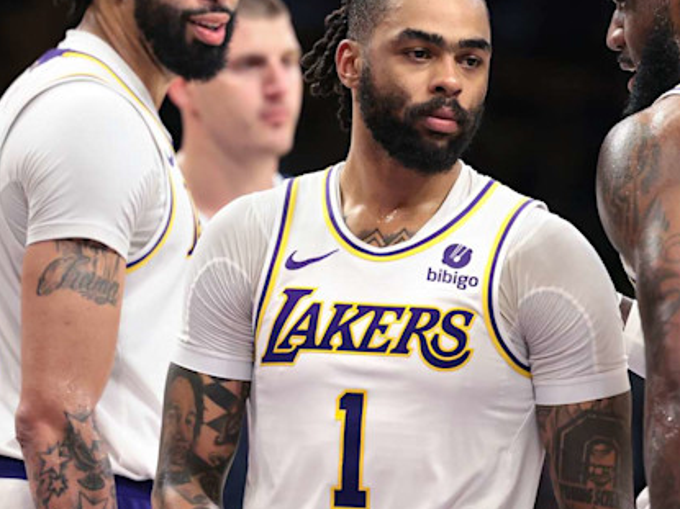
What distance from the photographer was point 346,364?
22.6 feet

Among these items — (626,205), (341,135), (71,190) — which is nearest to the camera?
(626,205)

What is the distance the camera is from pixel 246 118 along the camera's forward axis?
11.5 meters

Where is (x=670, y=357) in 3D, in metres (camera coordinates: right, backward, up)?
(0.62, -6.09, -0.19)

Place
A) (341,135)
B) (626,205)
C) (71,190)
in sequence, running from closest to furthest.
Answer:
(626,205) → (71,190) → (341,135)

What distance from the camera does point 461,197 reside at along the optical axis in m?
7.31

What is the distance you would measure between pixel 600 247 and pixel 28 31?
506 centimetres

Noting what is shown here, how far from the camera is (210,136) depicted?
38.0 feet

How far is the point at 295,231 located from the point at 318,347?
1.50ft

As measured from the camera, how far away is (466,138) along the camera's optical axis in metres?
7.23

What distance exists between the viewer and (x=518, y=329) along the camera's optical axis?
6915 millimetres

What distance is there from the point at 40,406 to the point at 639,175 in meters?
1.64

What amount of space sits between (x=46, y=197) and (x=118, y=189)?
0.17 metres

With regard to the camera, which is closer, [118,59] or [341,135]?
[118,59]

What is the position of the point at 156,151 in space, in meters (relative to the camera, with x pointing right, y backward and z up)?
(-0.45, -7.98, 0.25)

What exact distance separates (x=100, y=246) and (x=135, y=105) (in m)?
0.65

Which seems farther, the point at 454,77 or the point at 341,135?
the point at 341,135

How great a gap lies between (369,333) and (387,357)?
81 millimetres

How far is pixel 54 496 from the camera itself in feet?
23.9

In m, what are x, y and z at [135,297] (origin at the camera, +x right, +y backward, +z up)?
(-0.49, -7.86, -0.10)

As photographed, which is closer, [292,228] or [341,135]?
[292,228]

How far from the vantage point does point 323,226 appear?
7329 mm

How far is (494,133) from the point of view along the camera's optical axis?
28369 mm
